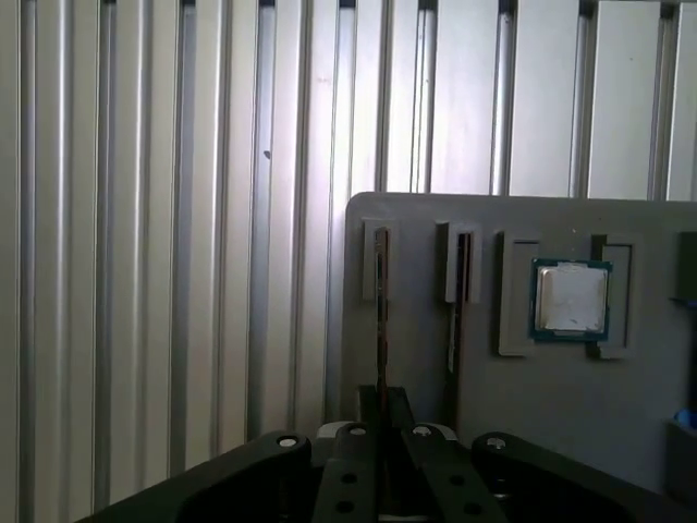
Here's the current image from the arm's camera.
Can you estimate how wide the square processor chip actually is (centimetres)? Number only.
3.5
